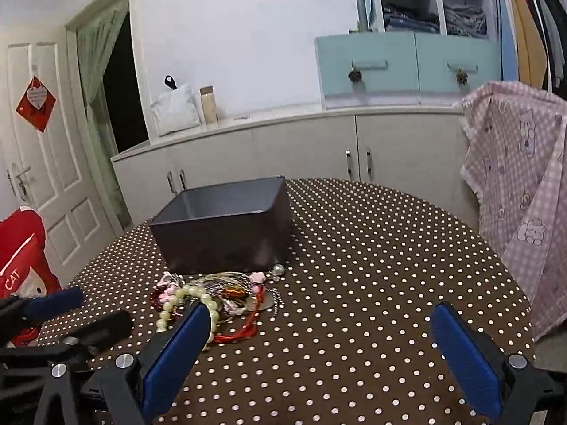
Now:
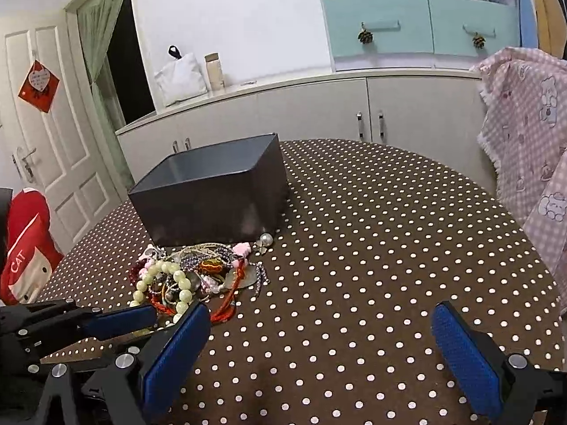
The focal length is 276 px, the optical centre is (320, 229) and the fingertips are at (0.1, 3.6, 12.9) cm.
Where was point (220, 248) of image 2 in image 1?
[239, 276]
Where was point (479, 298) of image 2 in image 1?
[470, 320]
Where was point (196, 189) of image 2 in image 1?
[213, 225]
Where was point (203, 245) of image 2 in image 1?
[223, 273]
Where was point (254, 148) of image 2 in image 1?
[264, 189]
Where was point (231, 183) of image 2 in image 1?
[246, 221]
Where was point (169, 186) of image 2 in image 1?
[190, 220]
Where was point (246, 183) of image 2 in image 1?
[259, 221]
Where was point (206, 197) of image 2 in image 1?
[222, 232]
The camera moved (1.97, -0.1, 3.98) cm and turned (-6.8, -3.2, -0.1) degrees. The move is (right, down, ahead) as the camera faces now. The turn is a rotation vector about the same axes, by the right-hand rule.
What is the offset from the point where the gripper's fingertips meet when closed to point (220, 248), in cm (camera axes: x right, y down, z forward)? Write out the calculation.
In image 1: (239, 276)
Lens distortion: small
With the camera's turn undone = (239, 276) rotated by (6.8, 3.2, 0.1) degrees = (256, 242)
Shift in x = 256 - 220 = 36 px
Pixels from centre = 256 - 320 = -64 px
Depth = (focal length * move right - pixels from centre * move ahead) / shift = (276 * 1.97 - (-64) * 3.98) / 36 = (543.72 - (-254.72)) / 36 = 798.44 / 36 = 22.2 cm
Right of the camera ≈ -8.4 cm
Down from the camera ≈ 1.6 cm
Offset = (right, down, depth) - fingertips = (-8.4, 1.6, 22.2) - (0.1, 3.6, 12.9) = (-8.5, -2.0, 9.3) cm
If I closed now, would that point be between the fingertips? no
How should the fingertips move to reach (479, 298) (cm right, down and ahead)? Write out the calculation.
In image 1: (470, 320)
Lens distortion: too large to triangulate
Depth ≈ 15.2 cm
Right of the camera ≈ 10.3 cm
Down from the camera ≈ 4.5 cm
Offset = (right, down, depth) - fingertips = (10.3, 4.5, 15.2) - (0.1, 3.6, 12.9) = (10.2, 0.9, 2.3) cm
If I closed now, would that point be between the fingertips? no
